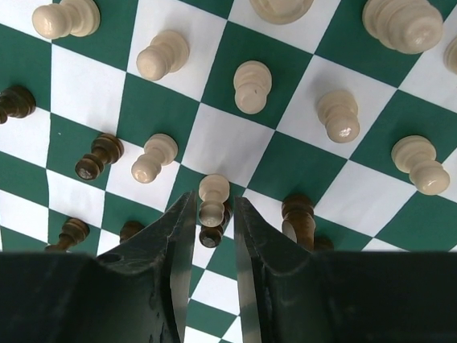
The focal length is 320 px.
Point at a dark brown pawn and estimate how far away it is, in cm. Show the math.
Position in the image: (106, 147)
Edges: (79, 176), (117, 138)
Span in the image = sqrt((117 - 79)^2 + (176 - 138)^2) = 54 px
Physical span: about 2.8 cm
Depth = focal length * physical span / span in the image = 320 * 2.8 / 54 = 16.6 cm
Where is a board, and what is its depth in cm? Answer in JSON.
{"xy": [276, 152], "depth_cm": 15.2}
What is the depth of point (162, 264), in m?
0.071
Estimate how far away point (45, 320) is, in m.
0.030
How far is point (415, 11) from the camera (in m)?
0.081
